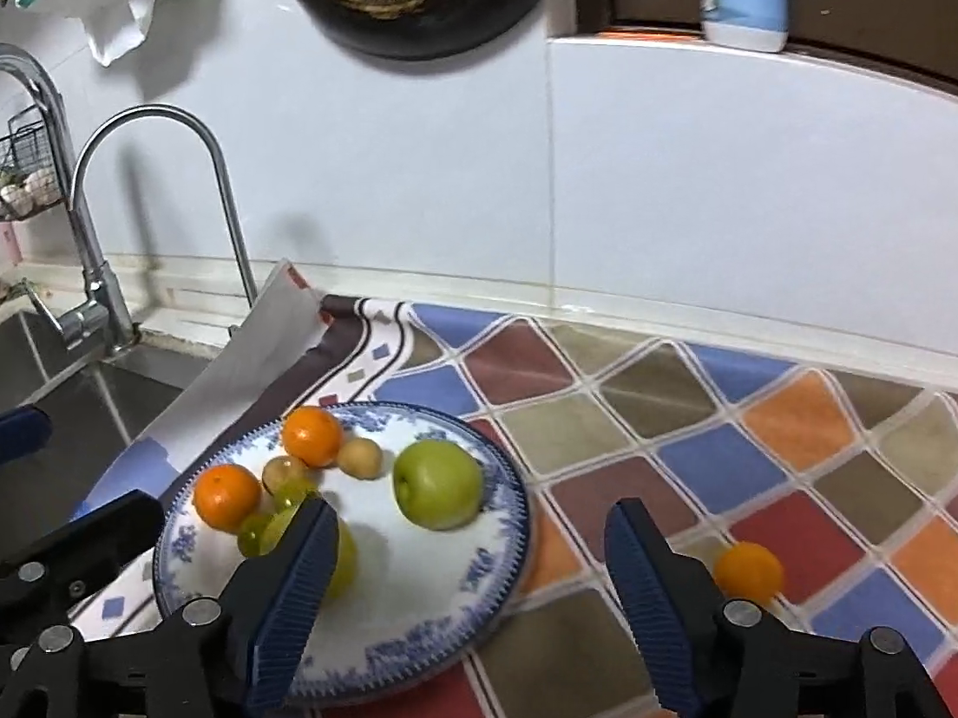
Question: I want to know how far the blue-and-white plate at (x=427, y=593) is from the camera. I need it in centimeters.
Answer: 24.6

Question: Can you estimate how wide the green apple at (x=436, y=479) actually is in centimeters?
Answer: 4.7

